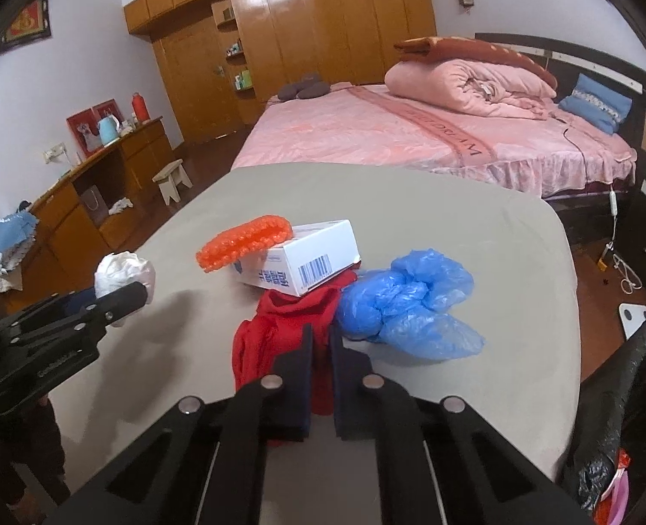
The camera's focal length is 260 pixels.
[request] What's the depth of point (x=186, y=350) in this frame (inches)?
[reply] 7.8 in
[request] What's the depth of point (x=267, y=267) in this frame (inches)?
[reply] 6.6 in
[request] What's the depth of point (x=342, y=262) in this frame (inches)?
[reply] 6.6 in
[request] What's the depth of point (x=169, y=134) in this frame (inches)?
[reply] 111.6 in
